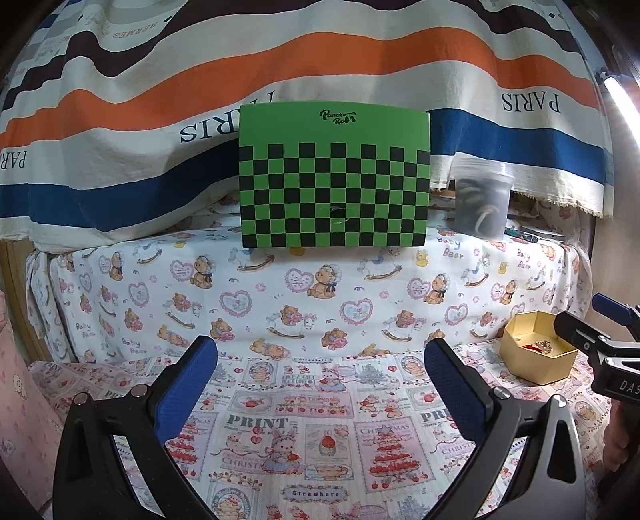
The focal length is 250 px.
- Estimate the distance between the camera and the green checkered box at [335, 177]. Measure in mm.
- 199 mm.
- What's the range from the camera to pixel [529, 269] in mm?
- 253 mm.
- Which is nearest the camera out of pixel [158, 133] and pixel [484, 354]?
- Pixel [158, 133].
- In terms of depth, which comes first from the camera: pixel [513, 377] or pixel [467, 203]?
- Pixel [513, 377].
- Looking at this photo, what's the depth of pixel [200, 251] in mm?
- 239 mm.
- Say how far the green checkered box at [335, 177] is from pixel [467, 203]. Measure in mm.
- 194 mm.
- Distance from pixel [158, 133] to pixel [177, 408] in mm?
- 280 mm.
